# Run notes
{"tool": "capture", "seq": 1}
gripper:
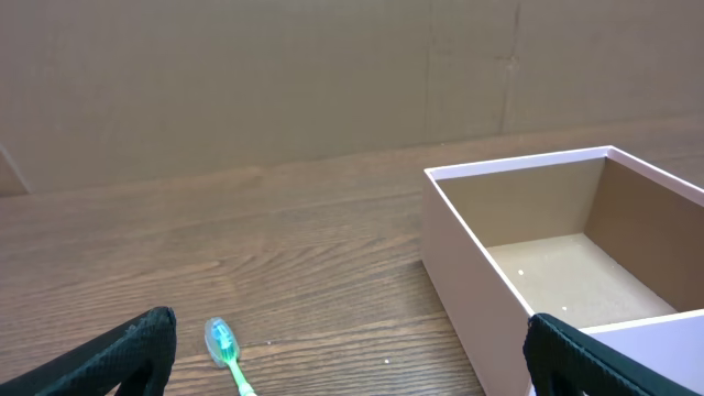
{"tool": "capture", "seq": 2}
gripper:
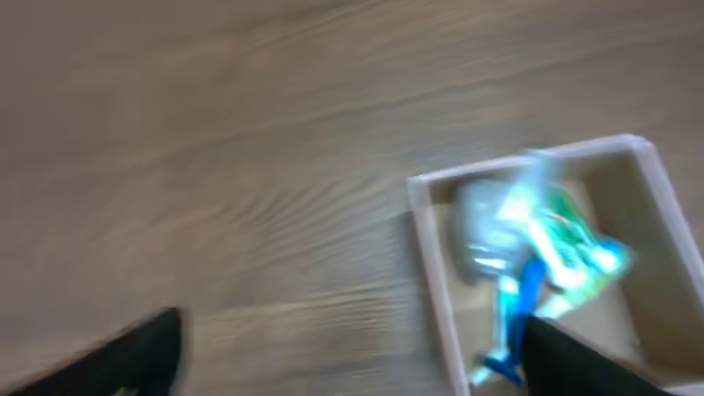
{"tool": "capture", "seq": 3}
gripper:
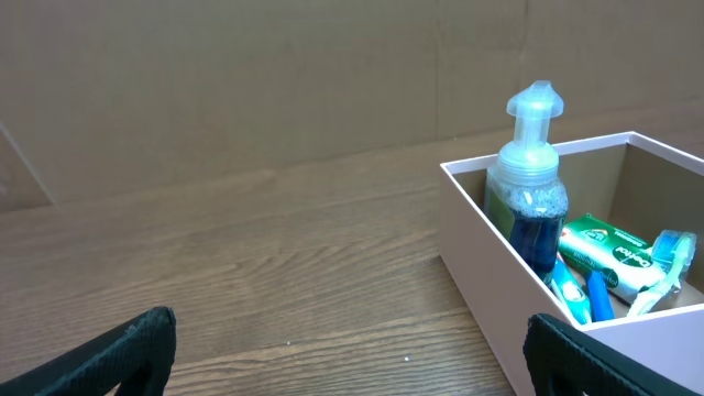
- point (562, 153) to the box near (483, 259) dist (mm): 153
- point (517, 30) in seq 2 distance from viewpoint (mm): 445
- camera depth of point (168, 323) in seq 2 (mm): 84
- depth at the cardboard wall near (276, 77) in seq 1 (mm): 538
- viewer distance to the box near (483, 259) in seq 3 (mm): 245
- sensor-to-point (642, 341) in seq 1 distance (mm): 172
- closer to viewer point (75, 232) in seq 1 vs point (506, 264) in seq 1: point (506, 264) in seq 1
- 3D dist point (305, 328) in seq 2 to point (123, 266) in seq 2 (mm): 234
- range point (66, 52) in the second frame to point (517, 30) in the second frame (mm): 641
